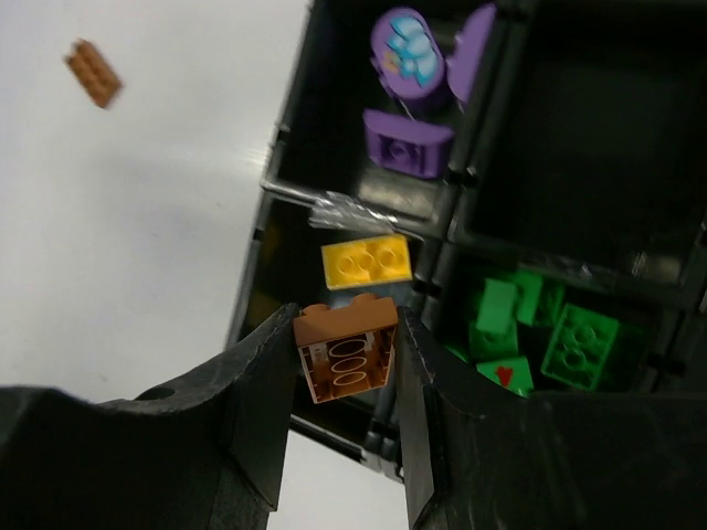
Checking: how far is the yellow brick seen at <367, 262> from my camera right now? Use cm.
31.0

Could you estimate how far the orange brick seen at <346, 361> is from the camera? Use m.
0.153

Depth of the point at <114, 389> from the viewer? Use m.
0.429

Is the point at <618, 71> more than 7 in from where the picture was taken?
yes

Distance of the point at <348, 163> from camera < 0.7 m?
yes

